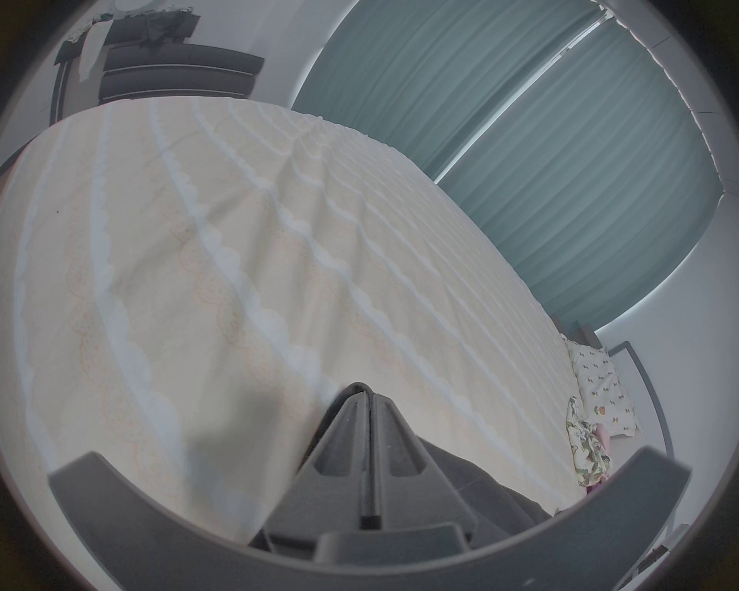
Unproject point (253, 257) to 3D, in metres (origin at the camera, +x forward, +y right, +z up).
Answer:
(0.127, -0.081, 0.027)

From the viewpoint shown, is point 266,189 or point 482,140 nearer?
point 266,189

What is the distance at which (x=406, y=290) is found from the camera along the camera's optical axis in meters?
0.213

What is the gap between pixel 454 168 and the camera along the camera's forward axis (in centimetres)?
117.4

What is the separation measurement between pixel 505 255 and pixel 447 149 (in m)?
0.857

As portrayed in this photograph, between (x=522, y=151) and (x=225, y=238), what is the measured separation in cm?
161.2

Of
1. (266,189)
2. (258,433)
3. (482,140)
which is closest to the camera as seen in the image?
(258,433)

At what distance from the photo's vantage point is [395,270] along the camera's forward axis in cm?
22.2

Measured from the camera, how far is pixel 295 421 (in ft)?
0.294

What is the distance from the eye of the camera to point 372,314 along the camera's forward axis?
16.5cm

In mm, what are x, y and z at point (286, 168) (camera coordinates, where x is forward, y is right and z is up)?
(212, -102, 158)

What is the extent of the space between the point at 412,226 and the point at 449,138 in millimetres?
1300

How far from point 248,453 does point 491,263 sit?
2.511ft

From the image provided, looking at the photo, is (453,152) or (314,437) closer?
(314,437)

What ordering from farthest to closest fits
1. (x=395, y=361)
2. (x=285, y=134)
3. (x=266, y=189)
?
(x=285, y=134) > (x=266, y=189) > (x=395, y=361)

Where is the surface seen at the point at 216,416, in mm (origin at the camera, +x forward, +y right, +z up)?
(70, -71, -56)

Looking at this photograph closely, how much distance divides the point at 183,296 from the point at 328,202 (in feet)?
0.596

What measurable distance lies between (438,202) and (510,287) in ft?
1.305

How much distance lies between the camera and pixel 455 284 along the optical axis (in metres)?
0.308

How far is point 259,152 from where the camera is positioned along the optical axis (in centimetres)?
20.3

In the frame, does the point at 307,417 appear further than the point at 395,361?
No

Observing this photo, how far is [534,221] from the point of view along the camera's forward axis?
1.079 meters

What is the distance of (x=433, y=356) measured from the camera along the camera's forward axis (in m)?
0.179
